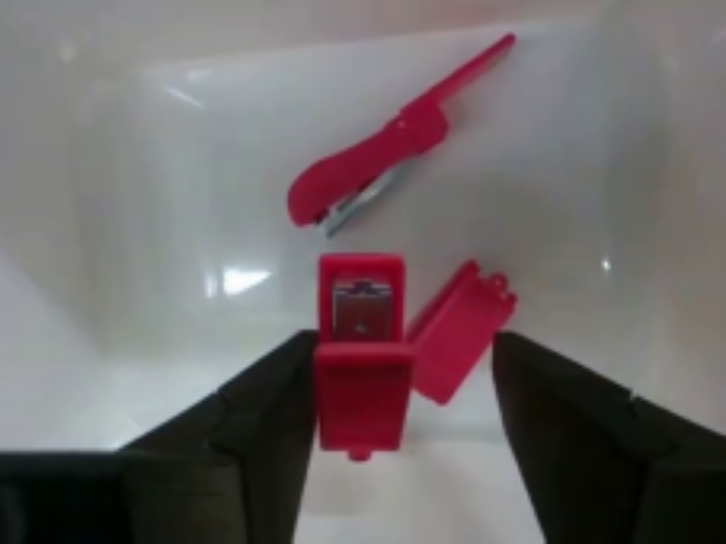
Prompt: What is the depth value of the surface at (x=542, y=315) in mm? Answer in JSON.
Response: {"answer_mm": 150}

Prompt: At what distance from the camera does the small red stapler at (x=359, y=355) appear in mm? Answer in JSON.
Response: {"answer_mm": 95}

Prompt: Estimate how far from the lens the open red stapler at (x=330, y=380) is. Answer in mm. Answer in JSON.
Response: {"answer_mm": 96}

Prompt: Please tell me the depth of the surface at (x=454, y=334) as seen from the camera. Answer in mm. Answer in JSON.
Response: {"answer_mm": 137}

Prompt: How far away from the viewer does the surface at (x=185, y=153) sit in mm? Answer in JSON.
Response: {"answer_mm": 156}

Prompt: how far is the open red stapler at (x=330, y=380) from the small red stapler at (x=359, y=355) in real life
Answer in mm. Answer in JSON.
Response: {"answer_mm": 7}

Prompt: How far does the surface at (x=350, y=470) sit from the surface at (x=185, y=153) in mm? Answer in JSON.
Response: {"answer_mm": 119}

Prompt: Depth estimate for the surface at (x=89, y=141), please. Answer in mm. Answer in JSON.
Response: {"answer_mm": 154}

